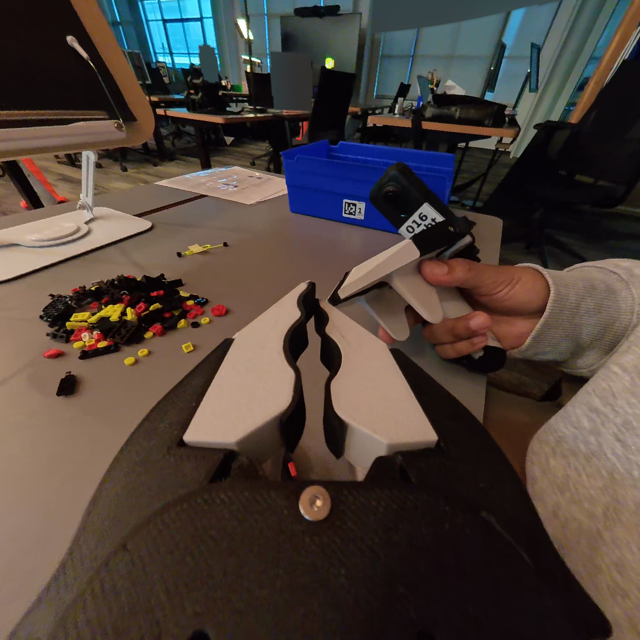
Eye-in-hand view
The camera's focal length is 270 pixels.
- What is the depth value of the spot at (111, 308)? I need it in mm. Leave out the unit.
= 273
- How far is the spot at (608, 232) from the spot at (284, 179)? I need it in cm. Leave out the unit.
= 334.3
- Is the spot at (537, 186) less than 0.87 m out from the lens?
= No.
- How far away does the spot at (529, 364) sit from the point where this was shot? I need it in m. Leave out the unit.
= 1.200
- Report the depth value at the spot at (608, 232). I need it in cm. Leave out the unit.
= 250.4
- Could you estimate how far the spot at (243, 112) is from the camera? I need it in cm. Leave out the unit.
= 229.1
